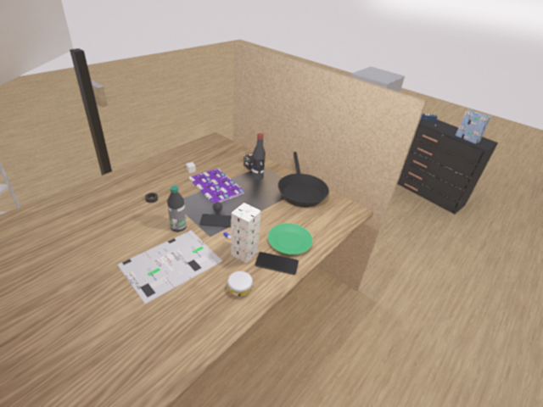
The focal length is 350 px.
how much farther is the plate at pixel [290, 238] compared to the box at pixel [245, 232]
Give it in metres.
0.20
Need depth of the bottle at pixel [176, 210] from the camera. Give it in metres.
1.31
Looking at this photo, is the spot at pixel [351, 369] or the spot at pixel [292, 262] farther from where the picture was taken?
spot at pixel [351, 369]
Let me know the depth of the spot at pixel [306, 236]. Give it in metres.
1.39
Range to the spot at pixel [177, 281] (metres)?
1.18
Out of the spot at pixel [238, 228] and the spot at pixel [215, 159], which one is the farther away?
spot at pixel [215, 159]
